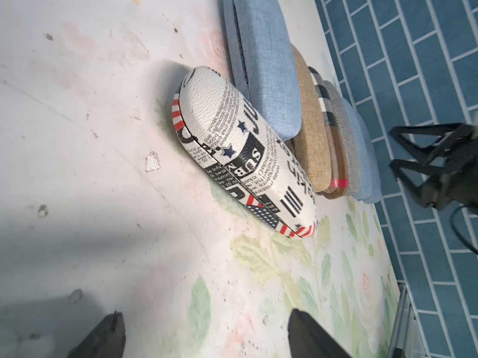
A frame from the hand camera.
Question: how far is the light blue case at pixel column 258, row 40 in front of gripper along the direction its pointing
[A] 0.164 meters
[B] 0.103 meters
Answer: A

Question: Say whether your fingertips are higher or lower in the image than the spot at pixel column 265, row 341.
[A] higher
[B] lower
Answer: A

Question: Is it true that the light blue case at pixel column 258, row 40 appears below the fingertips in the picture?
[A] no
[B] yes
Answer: A

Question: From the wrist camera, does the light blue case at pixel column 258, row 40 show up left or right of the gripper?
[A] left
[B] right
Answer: B

